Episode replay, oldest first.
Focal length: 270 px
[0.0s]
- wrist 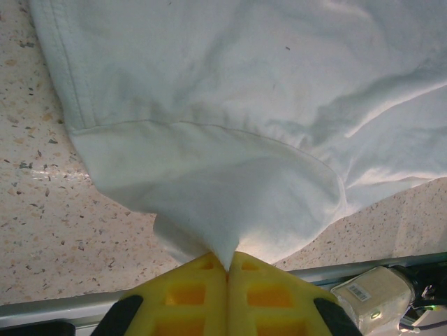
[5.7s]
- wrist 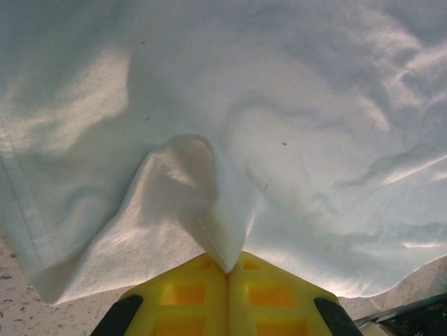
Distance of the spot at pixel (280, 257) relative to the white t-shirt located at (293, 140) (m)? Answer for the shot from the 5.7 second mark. About 0.071 m.
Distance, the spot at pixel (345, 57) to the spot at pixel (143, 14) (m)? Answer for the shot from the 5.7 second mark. About 0.109 m.
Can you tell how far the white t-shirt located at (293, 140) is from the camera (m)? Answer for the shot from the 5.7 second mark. About 0.154 m.
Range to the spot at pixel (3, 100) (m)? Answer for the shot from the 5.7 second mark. About 0.090 m.
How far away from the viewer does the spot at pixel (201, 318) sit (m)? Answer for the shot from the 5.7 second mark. About 0.057 m.
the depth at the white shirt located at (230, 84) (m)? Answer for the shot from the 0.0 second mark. About 0.164 m.
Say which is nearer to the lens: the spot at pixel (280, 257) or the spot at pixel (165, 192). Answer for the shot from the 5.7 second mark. The spot at pixel (165, 192).
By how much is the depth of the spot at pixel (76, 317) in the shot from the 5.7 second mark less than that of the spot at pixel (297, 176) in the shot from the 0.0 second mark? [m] 0.050 m.
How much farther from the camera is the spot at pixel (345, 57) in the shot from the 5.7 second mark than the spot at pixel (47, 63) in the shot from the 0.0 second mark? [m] 0.029 m.
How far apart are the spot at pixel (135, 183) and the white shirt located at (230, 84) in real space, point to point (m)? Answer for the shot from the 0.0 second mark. About 0.081 m.
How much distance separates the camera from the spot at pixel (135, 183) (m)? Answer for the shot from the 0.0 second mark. About 0.154 m.
